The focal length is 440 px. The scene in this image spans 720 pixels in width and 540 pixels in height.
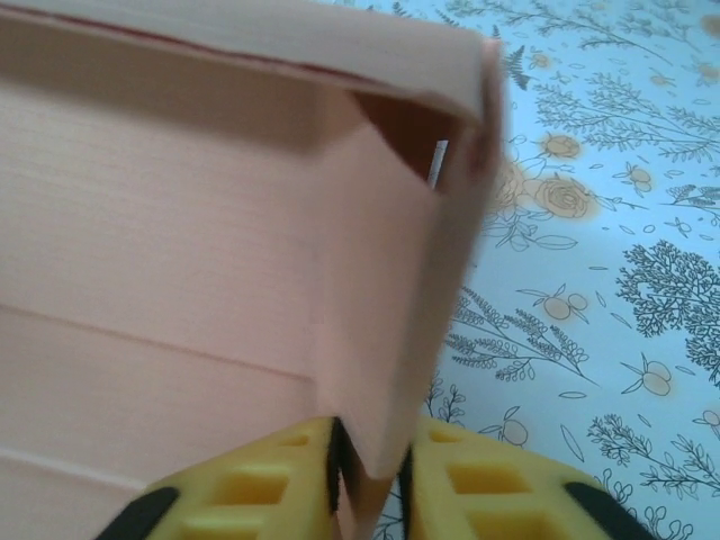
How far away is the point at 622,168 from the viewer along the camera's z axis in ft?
0.799

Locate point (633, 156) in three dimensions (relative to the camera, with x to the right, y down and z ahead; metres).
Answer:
(0.155, -0.064, 0.249)

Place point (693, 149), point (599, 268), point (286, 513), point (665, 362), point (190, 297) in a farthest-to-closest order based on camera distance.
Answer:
point (693, 149) > point (599, 268) > point (665, 362) > point (190, 297) > point (286, 513)

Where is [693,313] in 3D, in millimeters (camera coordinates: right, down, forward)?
(150, 20, 198)

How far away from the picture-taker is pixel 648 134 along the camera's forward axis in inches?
10.24

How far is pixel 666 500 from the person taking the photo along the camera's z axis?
0.156 meters

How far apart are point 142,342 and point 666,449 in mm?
188

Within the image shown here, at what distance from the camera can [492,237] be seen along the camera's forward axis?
21.2 centimetres

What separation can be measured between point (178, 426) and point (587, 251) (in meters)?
0.191

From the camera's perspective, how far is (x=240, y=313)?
0.112 metres

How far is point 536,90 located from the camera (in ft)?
0.899

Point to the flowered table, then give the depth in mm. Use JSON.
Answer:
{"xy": [585, 280], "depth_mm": 203}

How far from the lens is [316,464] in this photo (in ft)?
0.227

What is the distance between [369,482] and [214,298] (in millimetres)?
59

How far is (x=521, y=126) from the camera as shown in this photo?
255 millimetres

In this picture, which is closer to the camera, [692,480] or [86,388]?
[86,388]

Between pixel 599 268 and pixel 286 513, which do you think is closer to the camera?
pixel 286 513

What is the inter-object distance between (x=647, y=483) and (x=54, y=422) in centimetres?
20.0
